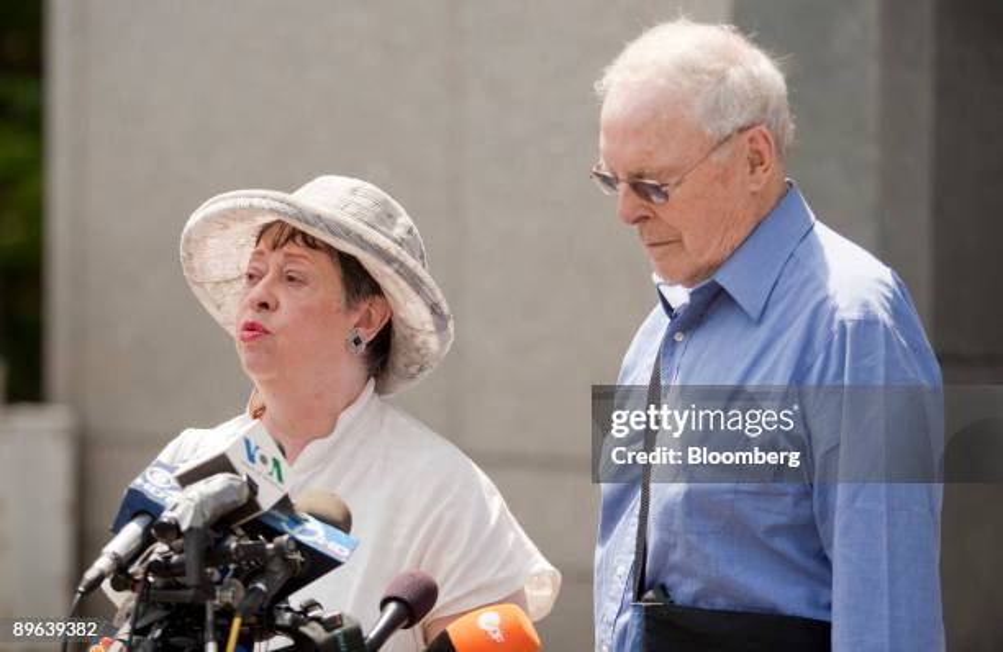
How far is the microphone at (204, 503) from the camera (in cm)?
428.1
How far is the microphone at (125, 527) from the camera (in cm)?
443.4
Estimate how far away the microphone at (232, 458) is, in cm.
448.8
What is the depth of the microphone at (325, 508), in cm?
493.7
